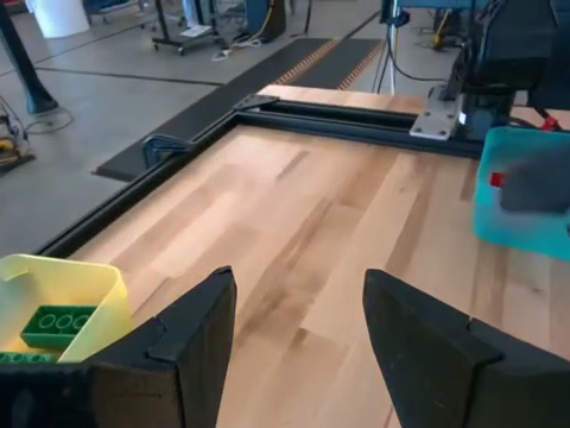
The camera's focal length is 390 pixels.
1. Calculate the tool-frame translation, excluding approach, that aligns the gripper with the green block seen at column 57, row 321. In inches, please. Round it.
left by 7 in, down by 5 in
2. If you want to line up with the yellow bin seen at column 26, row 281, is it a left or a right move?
left
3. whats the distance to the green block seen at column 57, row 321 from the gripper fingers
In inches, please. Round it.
roughly 11 in
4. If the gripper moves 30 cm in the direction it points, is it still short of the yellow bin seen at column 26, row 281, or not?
no
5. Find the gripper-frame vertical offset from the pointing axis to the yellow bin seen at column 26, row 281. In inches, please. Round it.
down by 4 in
